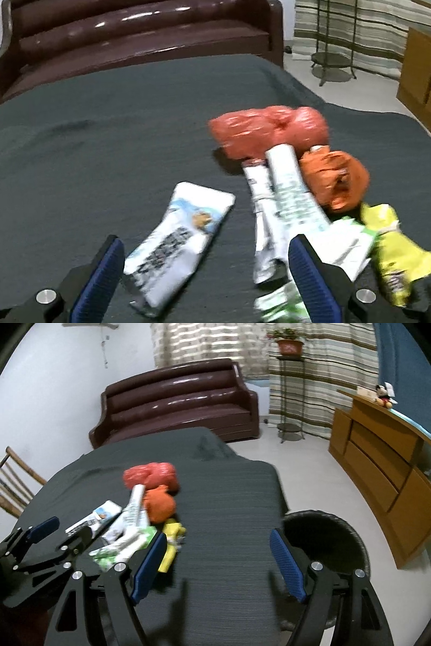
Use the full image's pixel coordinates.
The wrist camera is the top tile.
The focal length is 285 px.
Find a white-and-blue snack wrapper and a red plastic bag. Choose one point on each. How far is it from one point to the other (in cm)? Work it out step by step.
White-and-blue snack wrapper: at (182, 239), depth ~ 16.2 cm
Red plastic bag: at (267, 131), depth ~ 21.7 cm
Difference in the image plane ~ 9.3 cm
Depth difference = 21.7 - 16.2 = 5.5 cm
Straight-line distance = sqrt(difference in the image plane**2 + depth difference**2) = sqrt(9.3**2 + 5.5**2) = 10.8 cm
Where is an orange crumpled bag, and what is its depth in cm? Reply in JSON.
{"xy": [333, 178], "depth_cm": 17.1}
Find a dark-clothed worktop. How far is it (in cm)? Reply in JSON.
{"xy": [61, 166], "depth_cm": 26.2}
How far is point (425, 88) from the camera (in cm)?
115.2
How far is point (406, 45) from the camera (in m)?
1.23
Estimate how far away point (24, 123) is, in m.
0.38
